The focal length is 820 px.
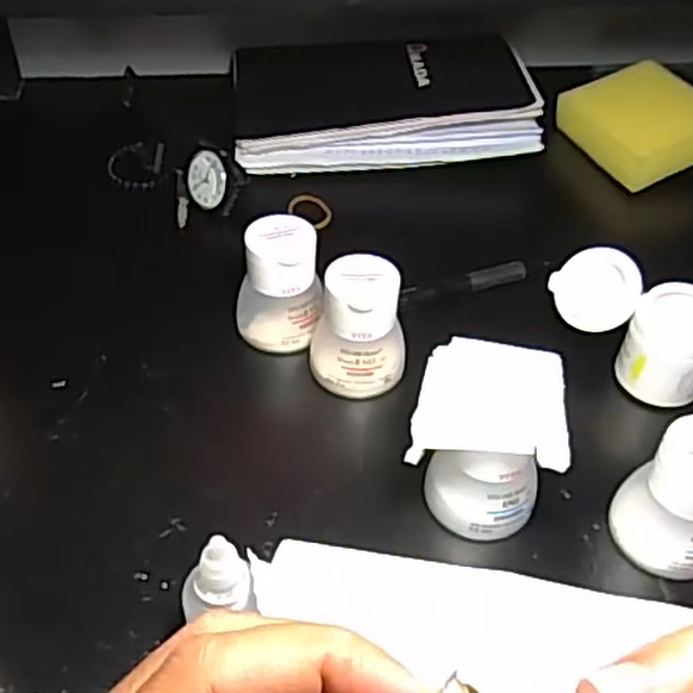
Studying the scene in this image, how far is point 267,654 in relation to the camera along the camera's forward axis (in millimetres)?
143

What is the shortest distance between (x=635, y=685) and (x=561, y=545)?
24.2 centimetres

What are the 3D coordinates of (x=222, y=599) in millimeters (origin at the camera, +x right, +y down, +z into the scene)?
(-45, 92, 292)

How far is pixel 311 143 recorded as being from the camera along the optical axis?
1.821 feet

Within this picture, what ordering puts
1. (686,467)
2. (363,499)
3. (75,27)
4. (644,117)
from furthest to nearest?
(75,27) > (644,117) > (363,499) > (686,467)

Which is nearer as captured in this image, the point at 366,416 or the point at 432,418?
the point at 432,418

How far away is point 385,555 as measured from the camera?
362 mm

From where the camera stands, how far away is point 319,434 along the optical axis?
0.41 meters

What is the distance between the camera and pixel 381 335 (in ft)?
1.34

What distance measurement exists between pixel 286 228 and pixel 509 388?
0.491ft

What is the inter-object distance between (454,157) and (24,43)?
1.135 ft

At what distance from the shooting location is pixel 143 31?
64.9 centimetres

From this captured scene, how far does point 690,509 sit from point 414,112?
13.33 inches

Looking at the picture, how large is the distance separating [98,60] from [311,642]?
609mm

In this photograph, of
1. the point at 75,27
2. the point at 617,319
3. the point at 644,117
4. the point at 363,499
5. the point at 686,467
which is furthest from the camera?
the point at 75,27

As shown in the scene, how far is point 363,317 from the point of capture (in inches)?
15.58

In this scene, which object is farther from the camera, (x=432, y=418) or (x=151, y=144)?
(x=151, y=144)

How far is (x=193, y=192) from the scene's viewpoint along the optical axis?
21.05 inches

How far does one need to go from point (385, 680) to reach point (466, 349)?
22.4 centimetres

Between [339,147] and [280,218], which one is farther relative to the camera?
[339,147]

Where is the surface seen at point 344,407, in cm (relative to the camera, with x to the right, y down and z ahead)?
(-0.1, 3.2, 42.1)

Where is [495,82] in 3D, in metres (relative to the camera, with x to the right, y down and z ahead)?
(0.106, -0.186, 0.584)

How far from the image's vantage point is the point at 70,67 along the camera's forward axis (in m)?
0.65
